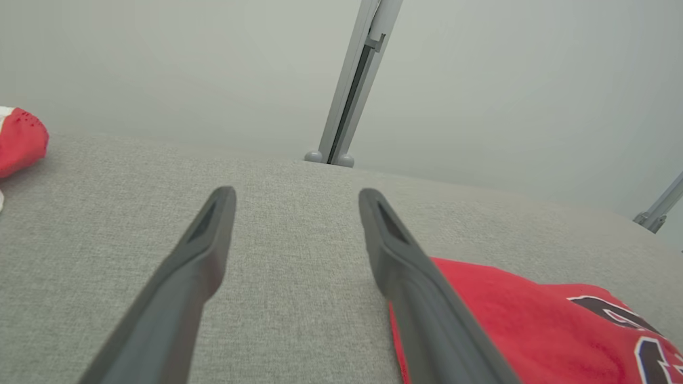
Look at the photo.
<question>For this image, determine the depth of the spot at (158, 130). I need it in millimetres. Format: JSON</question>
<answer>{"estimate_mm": 627}</answer>
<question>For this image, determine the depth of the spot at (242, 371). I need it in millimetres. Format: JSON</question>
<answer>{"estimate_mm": 179}</answer>
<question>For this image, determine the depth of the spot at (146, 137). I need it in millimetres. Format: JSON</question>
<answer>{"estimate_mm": 627}</answer>
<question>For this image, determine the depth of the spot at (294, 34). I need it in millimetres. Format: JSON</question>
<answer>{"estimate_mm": 582}</answer>
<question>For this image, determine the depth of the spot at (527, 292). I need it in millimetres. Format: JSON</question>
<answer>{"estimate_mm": 236}</answer>
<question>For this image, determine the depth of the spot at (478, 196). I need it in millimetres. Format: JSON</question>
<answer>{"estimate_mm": 448}</answer>
